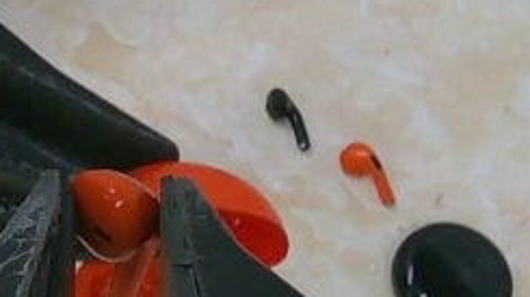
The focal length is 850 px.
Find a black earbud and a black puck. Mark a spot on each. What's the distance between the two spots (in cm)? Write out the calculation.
Black earbud: at (282, 107), depth ~ 40.5 cm
Black puck: at (455, 285), depth ~ 34.6 cm
Offset in the image plane ~ 9.4 cm
Depth offset = 40.5 - 34.6 = 5.9 cm
Total distance = sqrt(offset in the image plane**2 + depth offset**2) = sqrt(9.4**2 + 5.9**2) = 11.1 cm
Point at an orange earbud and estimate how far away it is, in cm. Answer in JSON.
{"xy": [358, 159], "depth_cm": 38.7}
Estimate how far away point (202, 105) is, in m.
0.417
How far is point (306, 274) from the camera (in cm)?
37.0
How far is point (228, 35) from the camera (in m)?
0.439
